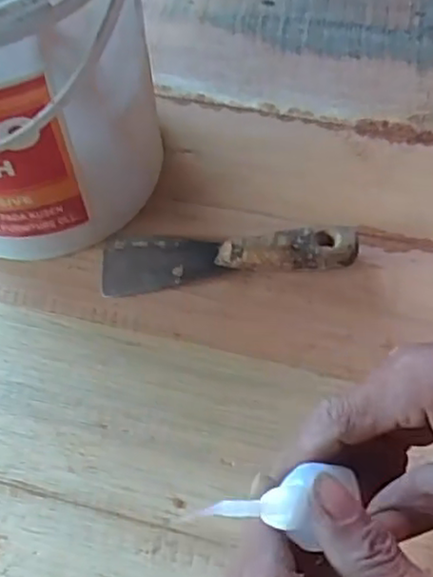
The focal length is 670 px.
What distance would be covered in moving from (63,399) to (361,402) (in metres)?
0.20

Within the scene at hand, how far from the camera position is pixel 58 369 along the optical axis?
0.41 metres

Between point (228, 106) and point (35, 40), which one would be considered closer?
point (35, 40)

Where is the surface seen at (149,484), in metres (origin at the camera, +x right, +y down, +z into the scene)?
(-0.038, 0.112, 0.376)

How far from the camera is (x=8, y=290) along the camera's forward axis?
44.3 centimetres

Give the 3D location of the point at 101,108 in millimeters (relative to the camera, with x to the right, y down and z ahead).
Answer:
(-65, -101, 376)

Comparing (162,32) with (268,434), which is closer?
(268,434)

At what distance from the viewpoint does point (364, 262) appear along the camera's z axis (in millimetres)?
444

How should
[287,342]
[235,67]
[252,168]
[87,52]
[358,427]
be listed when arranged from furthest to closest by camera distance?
[235,67] > [252,168] > [287,342] > [87,52] > [358,427]

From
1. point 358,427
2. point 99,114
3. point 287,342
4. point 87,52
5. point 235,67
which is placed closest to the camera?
point 358,427

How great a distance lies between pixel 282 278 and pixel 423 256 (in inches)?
3.74

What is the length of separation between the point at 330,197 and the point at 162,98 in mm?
154

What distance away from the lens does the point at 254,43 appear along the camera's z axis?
550 mm

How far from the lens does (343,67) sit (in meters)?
0.53

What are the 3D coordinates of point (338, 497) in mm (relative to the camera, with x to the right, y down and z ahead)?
(47, 81, 259)

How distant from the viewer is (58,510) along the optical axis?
0.37 m

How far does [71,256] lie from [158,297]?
0.07 m

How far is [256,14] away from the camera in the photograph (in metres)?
0.56

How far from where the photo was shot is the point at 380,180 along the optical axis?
47.9cm

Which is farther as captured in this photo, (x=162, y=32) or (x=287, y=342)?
(x=162, y=32)

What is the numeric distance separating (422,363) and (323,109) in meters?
0.28

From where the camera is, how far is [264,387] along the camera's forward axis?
1.327 ft

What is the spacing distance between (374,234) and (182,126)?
16.6cm
